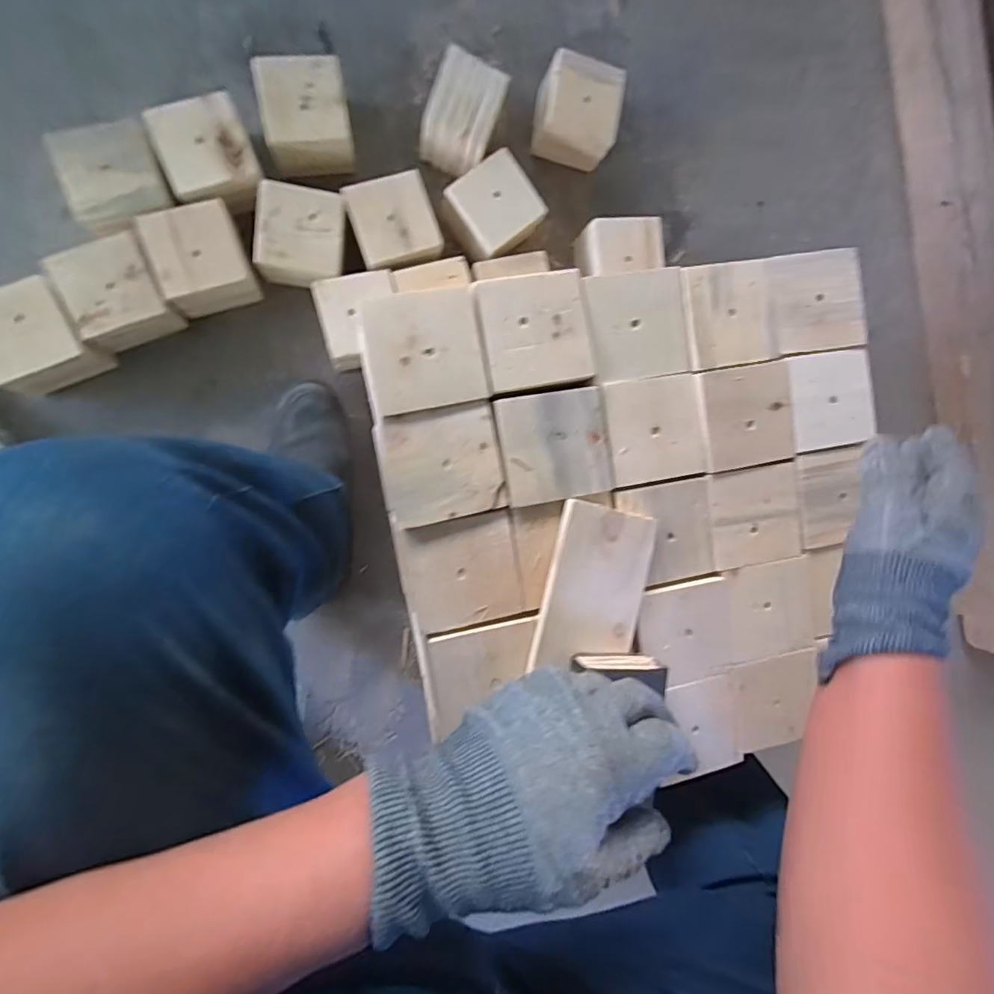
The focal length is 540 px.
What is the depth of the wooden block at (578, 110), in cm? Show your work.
Edge pixels: (596, 58), (560, 165)
Physical size: about 15.0 cm
Size in pixels = sqrt((596 - 560)^2 + (165 - 58)^2) = 113 px
Distance from the camera = focal length * physical size / size in pixels = 540 * 15.0 / 113 = 71.7 cm
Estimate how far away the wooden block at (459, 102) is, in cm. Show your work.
Edge pixels: (481, 59), (440, 171)
Physical size: about 15.1 cm
Size in pixels = sqrt((481 - 440)^2 + (171 - 59)^2) = 119 px
Distance from the camera = focal length * physical size / size in pixels = 540 * 15.1 / 119 = 68.5 cm
